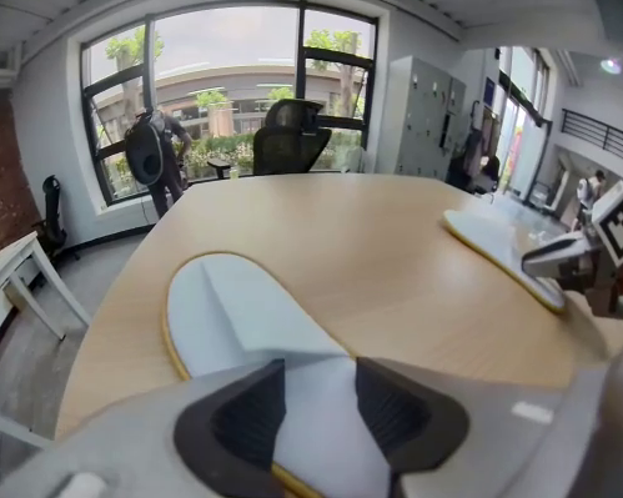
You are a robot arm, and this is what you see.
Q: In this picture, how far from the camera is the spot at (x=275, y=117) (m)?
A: 0.802 metres
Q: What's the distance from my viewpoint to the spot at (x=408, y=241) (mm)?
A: 260 millimetres
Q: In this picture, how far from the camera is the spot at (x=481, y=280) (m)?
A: 0.183 metres
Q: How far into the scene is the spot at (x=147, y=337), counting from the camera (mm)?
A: 120 millimetres
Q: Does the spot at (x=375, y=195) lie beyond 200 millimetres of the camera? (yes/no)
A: Yes
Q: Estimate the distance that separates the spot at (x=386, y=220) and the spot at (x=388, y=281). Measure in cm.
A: 17.3 centimetres
